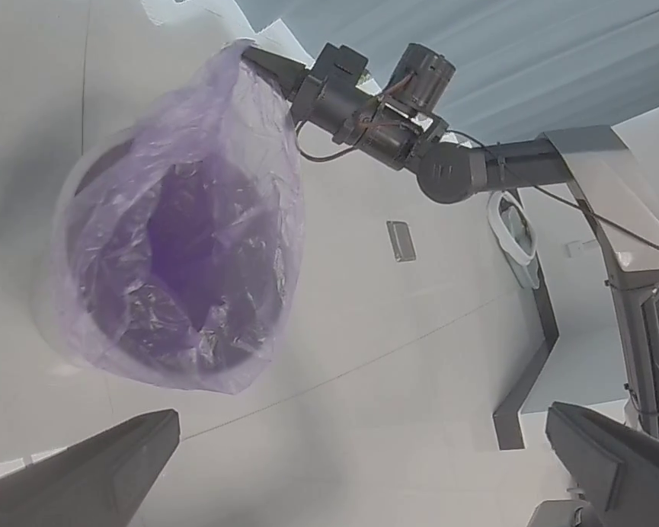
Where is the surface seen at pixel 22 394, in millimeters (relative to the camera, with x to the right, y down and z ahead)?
(-343, 153, 373)

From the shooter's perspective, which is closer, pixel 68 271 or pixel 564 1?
pixel 68 271

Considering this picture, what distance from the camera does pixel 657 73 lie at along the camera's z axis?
4.030 ft

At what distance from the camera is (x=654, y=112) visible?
162.3 cm

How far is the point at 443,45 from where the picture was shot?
981 mm

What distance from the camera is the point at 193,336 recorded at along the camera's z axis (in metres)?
0.292

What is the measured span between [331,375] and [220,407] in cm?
25.5

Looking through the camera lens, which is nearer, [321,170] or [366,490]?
[366,490]

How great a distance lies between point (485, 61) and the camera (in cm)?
107.7

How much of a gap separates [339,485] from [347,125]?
630 mm

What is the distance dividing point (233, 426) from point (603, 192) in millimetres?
558

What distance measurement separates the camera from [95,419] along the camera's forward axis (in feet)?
1.408

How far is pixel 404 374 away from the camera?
37.21 inches

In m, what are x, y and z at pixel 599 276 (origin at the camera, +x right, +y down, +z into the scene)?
(1.480, 0.099, 1.895)

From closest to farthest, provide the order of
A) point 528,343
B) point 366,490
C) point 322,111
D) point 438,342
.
1. point 322,111
2. point 366,490
3. point 438,342
4. point 528,343

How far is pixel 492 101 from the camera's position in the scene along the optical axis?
1.330 metres

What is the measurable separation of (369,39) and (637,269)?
0.883 metres

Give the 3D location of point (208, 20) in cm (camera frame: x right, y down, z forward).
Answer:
(-27.0, -51.7, 73.8)

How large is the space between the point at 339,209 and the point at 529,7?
2.472 ft

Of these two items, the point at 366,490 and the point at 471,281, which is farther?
the point at 471,281

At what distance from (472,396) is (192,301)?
1.114 m

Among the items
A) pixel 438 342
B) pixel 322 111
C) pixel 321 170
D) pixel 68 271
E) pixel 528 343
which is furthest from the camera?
pixel 528 343

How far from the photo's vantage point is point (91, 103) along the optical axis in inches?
20.18
